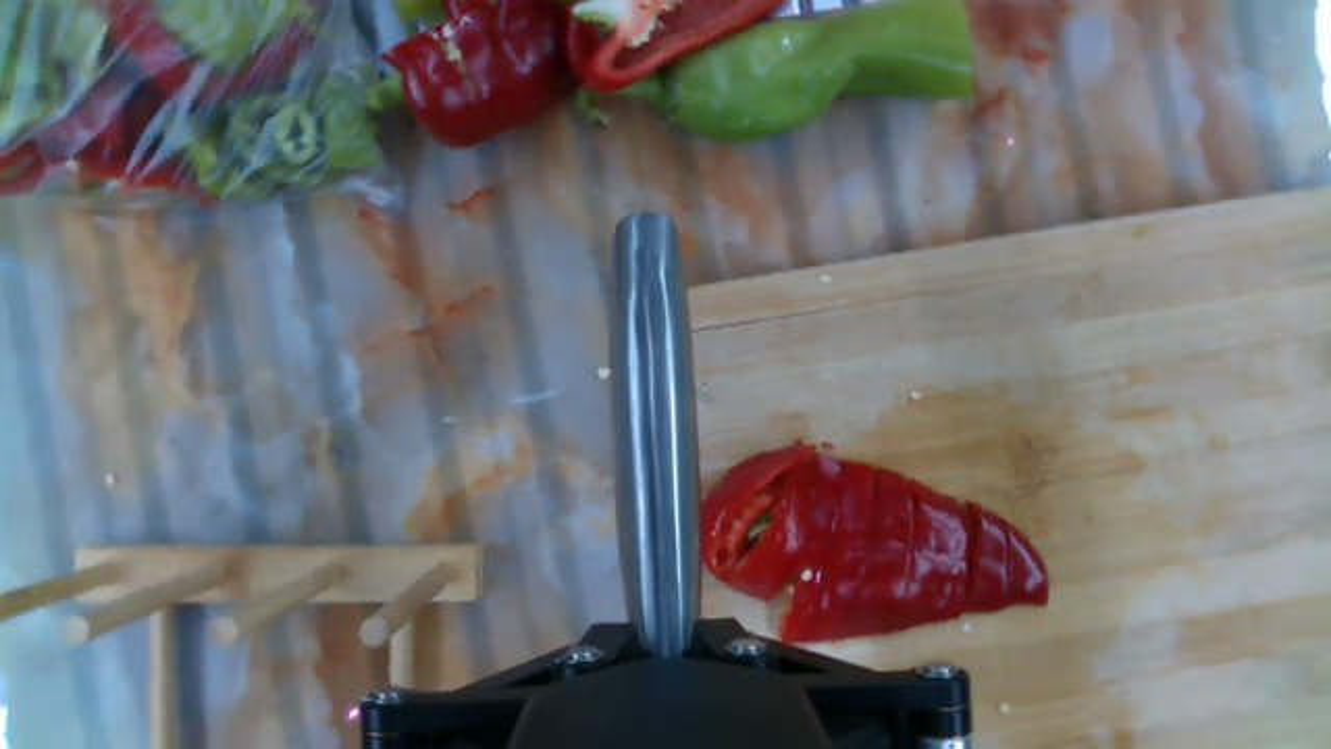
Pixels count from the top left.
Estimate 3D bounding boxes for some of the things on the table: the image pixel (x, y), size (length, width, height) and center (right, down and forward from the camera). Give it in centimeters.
1. red pepper: [111, 138]; [4.5, 4.4, 5.0]; [-20.4, -8.2, 37.0] cm
2. red pepper: [866, 550]; [12.8, 7.3, 3.6]; [8.0, 6.3, 36.9] cm
3. green pepper: [263, 146]; [6.7, 3.5, 3.2]; [-14.9, -9.1, 37.9] cm

